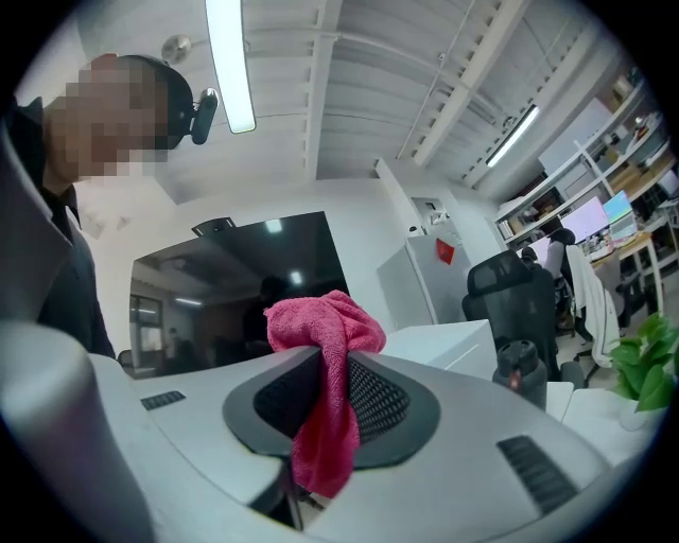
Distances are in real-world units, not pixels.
<question>Straight-line distance, point (247, 356) to point (377, 409)?</question>
<answer>Roughly 673 mm.</answer>
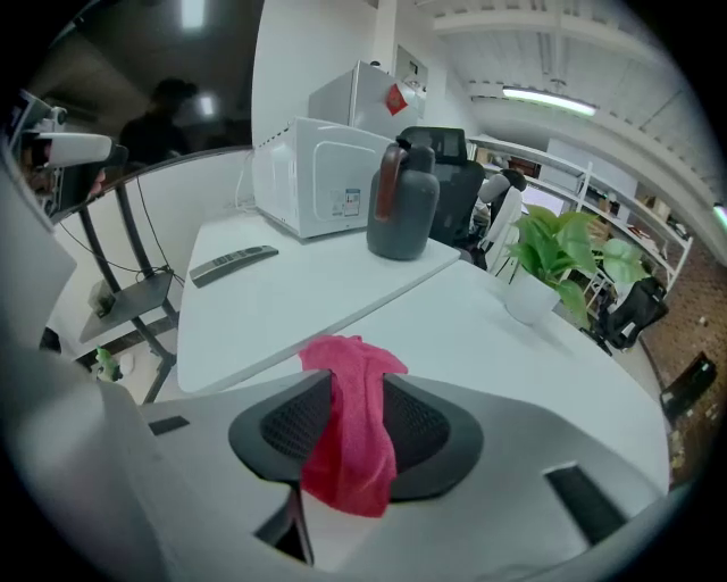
<question>Straight-line distance, point (486, 209) to point (256, 360)?</question>
<answer>Roughly 2624 mm.</answer>
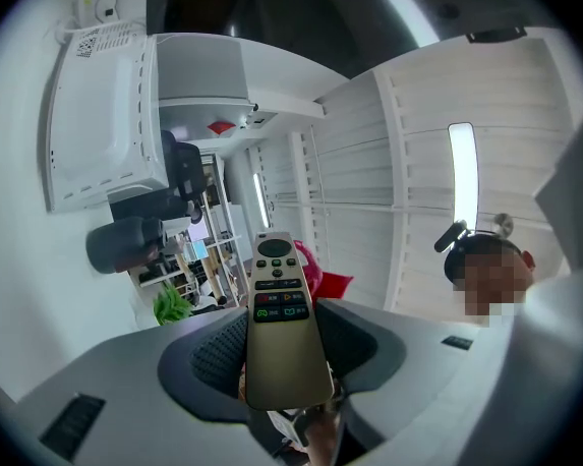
<question>Straight-line distance, point (179, 232) to point (299, 138)?</question>
<answer>Roughly 2250 mm.</answer>
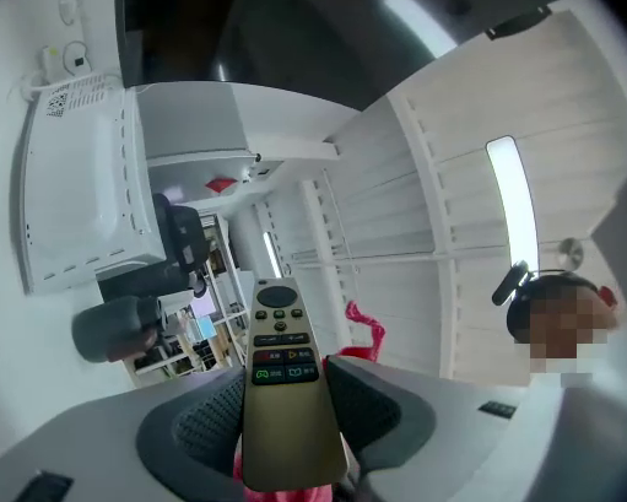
<question>Straight-line distance, point (374, 263) to point (227, 222)?</question>
<answer>Roughly 3515 mm.</answer>
